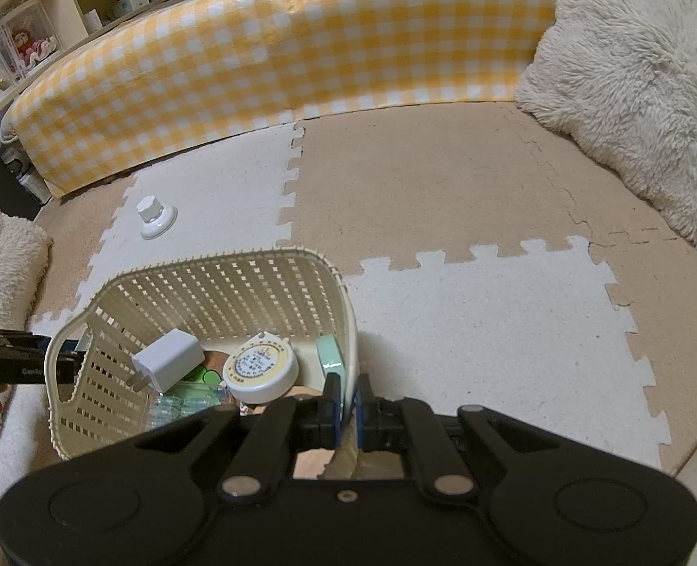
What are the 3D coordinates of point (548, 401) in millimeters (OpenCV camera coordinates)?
(138, 80, 212)

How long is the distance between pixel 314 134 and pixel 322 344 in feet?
1.064

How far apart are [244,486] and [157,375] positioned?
211 millimetres

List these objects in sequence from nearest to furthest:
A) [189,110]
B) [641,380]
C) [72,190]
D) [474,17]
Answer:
[641,380]
[474,17]
[189,110]
[72,190]

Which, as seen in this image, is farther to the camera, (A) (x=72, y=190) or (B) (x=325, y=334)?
(A) (x=72, y=190)

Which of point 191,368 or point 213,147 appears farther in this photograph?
point 213,147

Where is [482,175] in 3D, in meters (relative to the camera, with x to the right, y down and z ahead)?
(0.142, -0.115, 0.356)

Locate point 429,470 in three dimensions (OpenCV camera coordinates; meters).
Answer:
(0.014, 0.033, 0.057)

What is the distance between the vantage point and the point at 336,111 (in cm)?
48.3

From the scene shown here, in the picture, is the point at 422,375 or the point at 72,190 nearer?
the point at 422,375

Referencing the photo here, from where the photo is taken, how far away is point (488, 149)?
1.254 feet

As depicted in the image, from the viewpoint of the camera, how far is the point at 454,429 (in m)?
0.082

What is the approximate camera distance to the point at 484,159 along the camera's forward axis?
1.221 ft

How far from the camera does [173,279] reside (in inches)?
8.88

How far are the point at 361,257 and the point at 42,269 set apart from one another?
1.618ft

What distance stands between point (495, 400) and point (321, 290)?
13.8 centimetres

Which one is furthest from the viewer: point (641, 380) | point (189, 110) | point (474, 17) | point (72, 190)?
point (72, 190)

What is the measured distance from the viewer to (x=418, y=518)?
48mm

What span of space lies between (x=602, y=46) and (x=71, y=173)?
81.7 cm

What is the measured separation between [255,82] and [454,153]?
279 millimetres

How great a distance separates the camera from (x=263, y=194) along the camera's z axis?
0.401 meters

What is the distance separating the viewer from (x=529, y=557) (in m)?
0.035

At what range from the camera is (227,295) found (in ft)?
0.778
